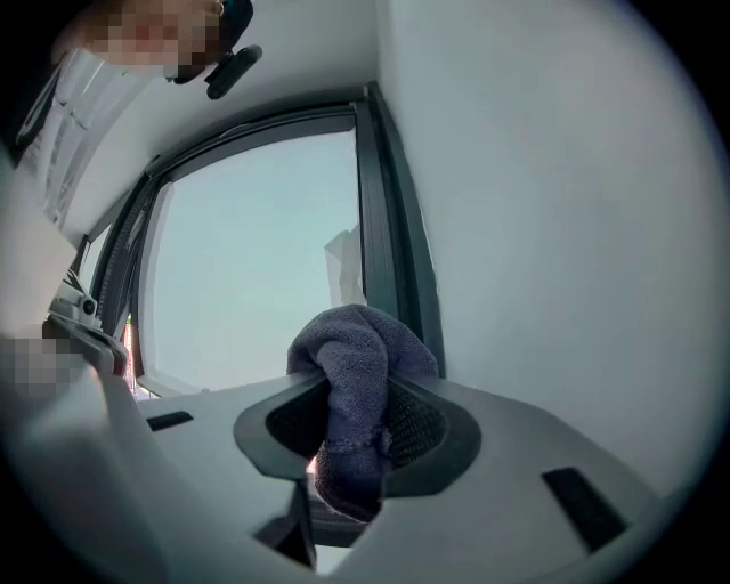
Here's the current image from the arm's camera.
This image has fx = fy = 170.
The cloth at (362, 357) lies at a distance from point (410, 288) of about 106 millimetres.
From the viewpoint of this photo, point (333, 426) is 71 millimetres away.
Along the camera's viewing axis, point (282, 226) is 367 millimetres out.
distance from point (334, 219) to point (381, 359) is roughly 354 millimetres
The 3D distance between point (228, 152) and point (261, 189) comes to 254 millimetres.
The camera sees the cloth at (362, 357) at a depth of 76 millimetres.
